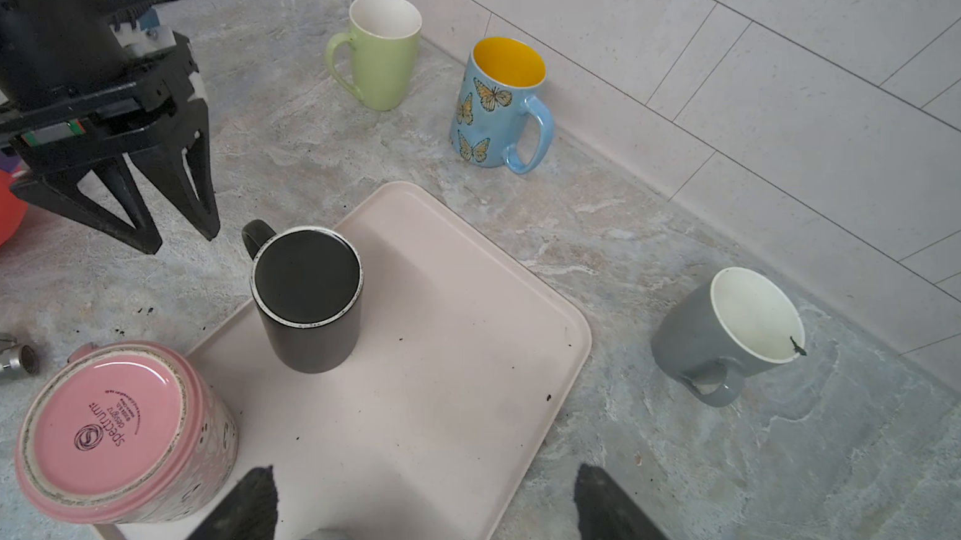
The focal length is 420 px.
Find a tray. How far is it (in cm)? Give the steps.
Location: (401, 443)
Opposite edges: (201, 342), (505, 507)
Size in the image = √((505 - 201)² + (507 - 342)²) = 346 px
Real size ≈ 28.4 cm
Distance = focal length · real size / size in the image = 420 · 28.4 / 346 = 34.5 cm
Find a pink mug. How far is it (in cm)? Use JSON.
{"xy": [128, 435], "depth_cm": 22.1}
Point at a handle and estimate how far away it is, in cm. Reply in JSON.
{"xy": [537, 109], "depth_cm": 43.5}
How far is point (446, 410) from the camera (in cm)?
36.5
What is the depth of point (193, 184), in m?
0.269
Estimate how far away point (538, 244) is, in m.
0.477
